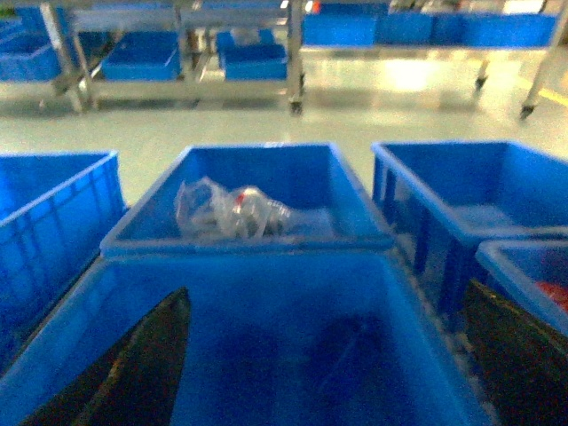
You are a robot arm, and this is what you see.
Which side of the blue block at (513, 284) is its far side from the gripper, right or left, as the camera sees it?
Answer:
right
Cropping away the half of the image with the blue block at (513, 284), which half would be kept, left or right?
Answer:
left
